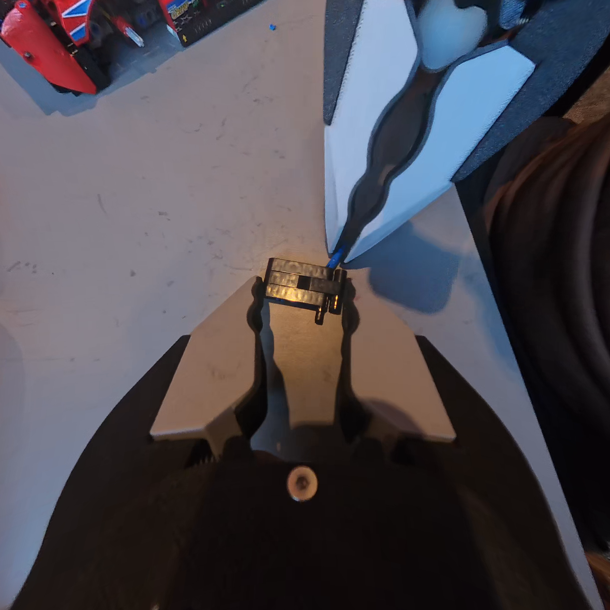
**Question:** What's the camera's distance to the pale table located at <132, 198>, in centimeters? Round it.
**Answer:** It's roughly 17 cm from the lens.

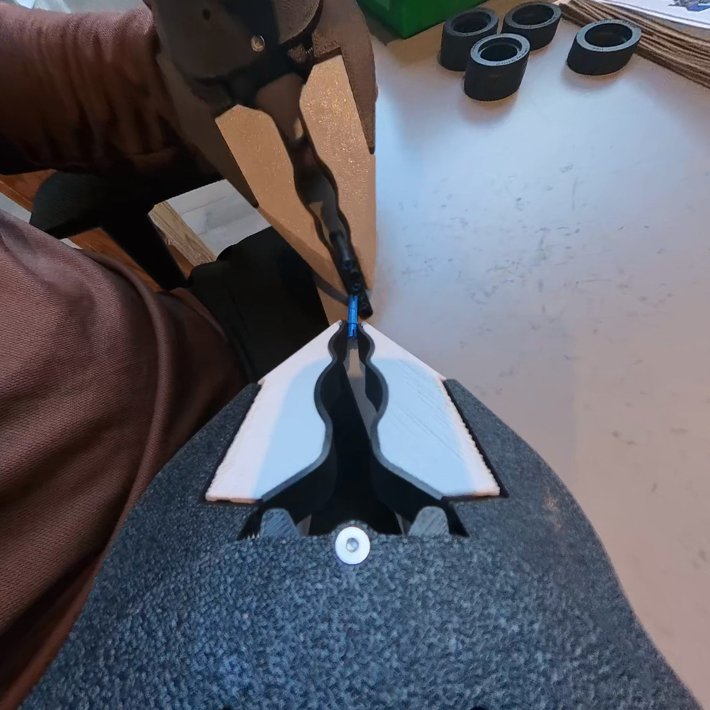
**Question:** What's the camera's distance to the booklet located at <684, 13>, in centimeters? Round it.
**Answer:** It's roughly 21 cm from the lens.

